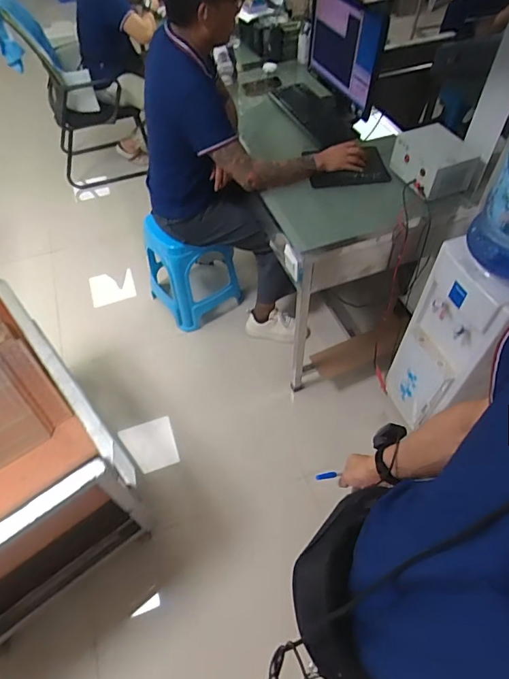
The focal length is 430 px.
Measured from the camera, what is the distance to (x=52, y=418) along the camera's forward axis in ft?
4.425

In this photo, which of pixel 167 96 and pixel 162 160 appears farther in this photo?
pixel 162 160

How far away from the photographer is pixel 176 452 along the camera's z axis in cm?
178.5

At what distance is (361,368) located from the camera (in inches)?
67.76

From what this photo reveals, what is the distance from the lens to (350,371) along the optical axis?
1.703 meters

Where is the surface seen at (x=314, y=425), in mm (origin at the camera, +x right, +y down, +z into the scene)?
(250, 361, 1804)

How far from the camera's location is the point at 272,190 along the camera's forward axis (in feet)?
4.374

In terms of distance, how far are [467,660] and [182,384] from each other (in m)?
1.569

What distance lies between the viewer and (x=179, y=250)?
1648 mm

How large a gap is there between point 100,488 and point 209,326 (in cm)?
104.0

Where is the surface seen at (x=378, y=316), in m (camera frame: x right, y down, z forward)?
(0.494, -0.094, 1.717)

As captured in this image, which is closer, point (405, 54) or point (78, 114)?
point (405, 54)

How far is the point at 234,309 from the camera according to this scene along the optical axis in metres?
2.000

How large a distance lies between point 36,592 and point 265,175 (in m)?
1.372

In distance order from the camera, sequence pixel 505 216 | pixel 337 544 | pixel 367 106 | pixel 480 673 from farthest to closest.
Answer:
pixel 367 106, pixel 505 216, pixel 337 544, pixel 480 673

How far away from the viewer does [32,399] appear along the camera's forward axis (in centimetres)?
130.9

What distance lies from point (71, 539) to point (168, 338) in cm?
92.7

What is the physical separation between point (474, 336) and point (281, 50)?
157.1 cm

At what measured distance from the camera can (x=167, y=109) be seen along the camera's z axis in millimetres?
1378

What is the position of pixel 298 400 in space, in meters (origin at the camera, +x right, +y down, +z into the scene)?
(0.182, 0.253, 1.785)

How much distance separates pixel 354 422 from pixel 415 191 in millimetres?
925

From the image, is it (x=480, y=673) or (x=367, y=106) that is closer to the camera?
(x=480, y=673)

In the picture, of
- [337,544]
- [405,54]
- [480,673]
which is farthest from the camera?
[405,54]
